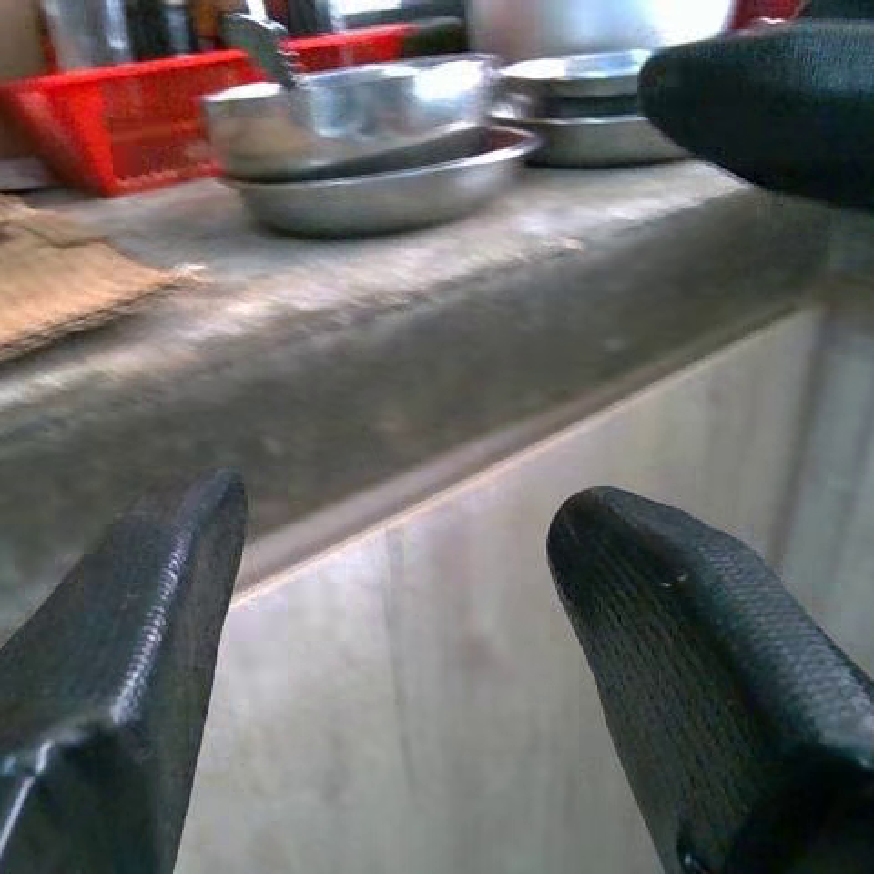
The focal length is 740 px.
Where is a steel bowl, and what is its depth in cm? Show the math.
Position in the image: (355, 119)
Endpoints: (211, 143), (490, 100)
Size in the image = √((490 - 211)² + (143 - 100)²) = 282 px
Physical size ≈ 13.5 cm
Distance from the camera = focal length × physical size / size in the image = 740 × 13.5 / 282 = 35.4 cm
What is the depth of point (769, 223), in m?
0.393
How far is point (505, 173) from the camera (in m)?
0.357
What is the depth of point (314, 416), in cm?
27.3
